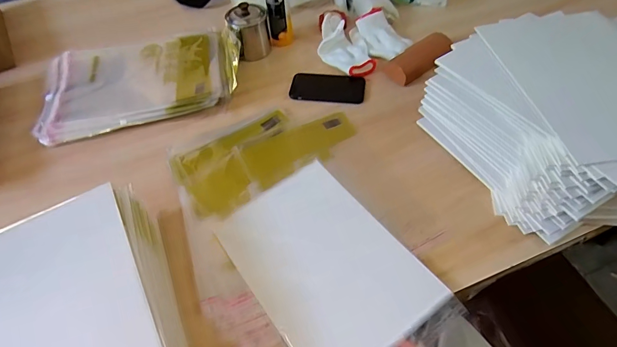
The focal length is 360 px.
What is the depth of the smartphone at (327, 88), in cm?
77.2
